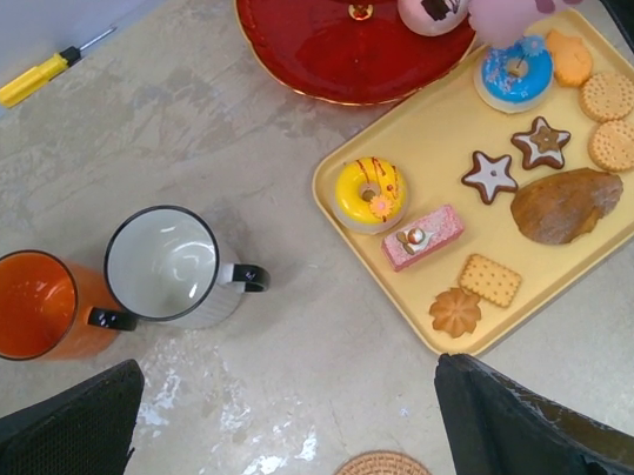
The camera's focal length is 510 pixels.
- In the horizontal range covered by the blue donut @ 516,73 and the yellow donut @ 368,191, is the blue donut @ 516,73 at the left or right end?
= right
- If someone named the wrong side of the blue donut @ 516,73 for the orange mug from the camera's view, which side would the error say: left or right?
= right
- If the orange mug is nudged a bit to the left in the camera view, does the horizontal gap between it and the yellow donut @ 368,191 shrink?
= no
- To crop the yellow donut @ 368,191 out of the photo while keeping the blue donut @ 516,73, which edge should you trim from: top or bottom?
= bottom
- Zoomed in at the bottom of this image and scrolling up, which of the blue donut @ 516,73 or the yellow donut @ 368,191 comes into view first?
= the yellow donut
